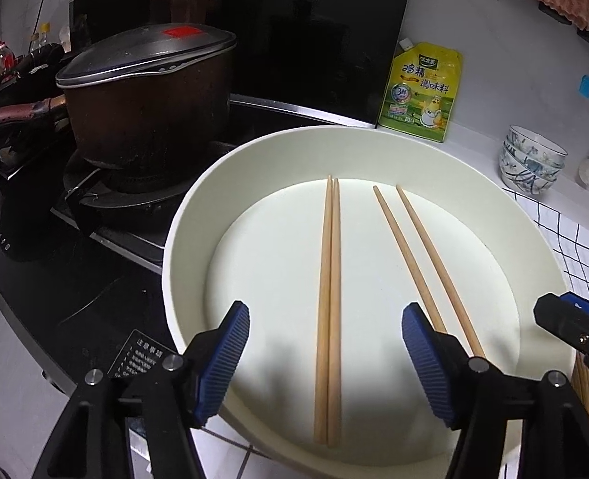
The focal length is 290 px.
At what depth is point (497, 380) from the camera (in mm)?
60

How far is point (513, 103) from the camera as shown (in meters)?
0.37

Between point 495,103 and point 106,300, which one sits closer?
point 106,300

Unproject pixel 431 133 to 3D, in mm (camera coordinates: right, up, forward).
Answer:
(240, 190, 447)

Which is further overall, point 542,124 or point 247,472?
point 542,124

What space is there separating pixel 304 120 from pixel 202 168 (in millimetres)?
254

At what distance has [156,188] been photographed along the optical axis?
0.25m

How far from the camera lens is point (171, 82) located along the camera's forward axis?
0.19m

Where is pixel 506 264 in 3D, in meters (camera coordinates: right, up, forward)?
(0.200, -0.026, 0.220)

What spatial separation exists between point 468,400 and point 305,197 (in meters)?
0.23

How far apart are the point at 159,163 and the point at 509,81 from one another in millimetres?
556

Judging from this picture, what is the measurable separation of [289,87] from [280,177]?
0.28 meters

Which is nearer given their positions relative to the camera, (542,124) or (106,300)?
(106,300)

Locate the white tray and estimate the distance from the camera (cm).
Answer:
(195, 218), 18.2 cm

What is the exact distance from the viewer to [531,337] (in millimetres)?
161

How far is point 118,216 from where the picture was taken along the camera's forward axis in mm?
239

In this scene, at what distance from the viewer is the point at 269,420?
0.455 feet

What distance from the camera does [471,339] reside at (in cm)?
17.2
